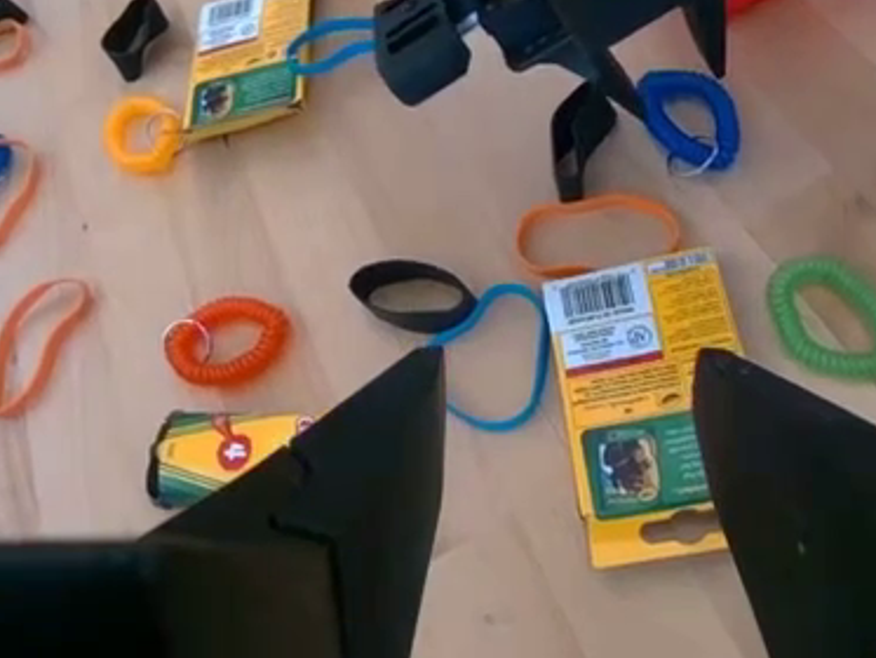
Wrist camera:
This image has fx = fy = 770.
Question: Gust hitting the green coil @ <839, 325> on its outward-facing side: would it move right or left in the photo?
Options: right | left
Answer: left

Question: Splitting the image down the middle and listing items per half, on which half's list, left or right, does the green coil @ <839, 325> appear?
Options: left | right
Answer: right

